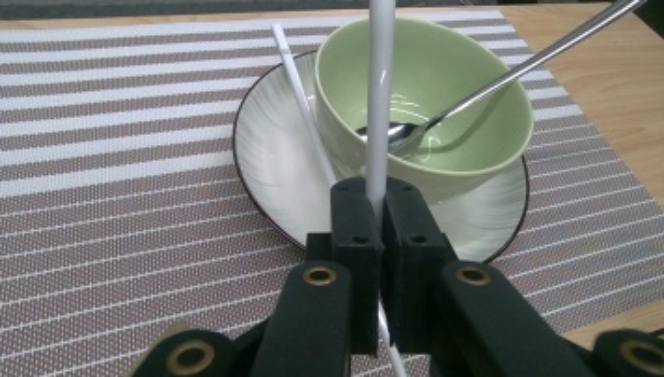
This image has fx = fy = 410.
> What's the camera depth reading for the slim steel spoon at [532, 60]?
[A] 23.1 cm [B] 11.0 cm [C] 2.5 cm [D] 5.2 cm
A
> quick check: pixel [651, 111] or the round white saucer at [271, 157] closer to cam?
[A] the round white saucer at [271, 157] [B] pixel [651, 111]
A
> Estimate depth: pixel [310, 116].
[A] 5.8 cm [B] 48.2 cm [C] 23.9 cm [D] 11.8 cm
C
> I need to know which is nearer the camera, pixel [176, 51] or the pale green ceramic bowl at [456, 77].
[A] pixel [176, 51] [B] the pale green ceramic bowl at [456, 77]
B
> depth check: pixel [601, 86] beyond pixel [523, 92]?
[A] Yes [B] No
A
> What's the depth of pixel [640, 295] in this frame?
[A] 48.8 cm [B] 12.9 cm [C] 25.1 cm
C
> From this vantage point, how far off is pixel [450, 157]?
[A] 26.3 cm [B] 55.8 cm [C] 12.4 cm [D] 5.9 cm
A
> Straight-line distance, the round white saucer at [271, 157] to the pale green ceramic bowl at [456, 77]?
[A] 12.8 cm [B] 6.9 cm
A
